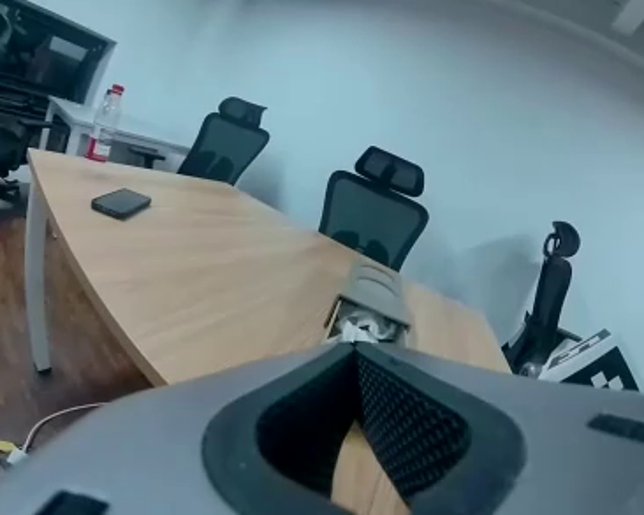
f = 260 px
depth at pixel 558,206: 1.22m
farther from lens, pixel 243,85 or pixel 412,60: pixel 243,85
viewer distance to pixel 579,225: 1.18m
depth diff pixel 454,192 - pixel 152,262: 1.09m
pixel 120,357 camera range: 0.96m
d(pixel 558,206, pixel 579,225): 0.19m
